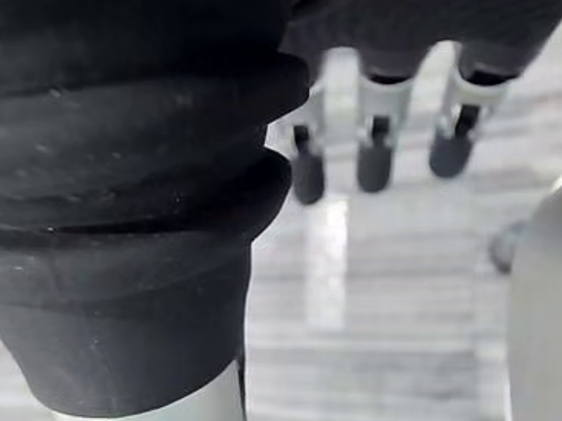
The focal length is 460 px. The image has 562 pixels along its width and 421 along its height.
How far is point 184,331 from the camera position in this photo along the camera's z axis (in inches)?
2.78

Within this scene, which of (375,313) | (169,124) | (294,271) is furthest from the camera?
(294,271)

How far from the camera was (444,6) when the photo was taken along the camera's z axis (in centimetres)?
9.0

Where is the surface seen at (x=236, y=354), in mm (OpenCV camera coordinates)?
(-8, 26, 85)

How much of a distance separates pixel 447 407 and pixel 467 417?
0.024 metres

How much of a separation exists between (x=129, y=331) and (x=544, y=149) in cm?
56.0

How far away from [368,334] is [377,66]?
19.71 inches

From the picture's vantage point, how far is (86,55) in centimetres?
4.8

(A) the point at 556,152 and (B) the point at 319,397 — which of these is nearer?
(A) the point at 556,152

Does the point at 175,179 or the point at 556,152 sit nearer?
the point at 175,179

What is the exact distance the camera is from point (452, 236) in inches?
21.49

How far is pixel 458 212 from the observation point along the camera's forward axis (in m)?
0.548

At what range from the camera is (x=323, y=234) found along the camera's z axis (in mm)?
629

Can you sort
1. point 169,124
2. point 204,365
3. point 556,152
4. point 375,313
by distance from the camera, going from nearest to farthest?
point 169,124
point 204,365
point 556,152
point 375,313

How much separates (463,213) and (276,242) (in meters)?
0.258

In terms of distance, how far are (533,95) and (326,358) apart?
412 millimetres

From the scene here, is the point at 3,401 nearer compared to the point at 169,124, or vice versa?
the point at 169,124

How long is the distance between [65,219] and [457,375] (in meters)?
0.547

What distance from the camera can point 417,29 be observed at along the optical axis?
10.0 cm

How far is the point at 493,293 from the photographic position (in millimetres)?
512

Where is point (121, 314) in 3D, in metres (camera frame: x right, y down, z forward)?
(-0.021, 0.014, 0.065)

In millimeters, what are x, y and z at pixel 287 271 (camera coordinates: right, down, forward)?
(9, 84, 646)

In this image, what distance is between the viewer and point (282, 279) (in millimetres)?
647
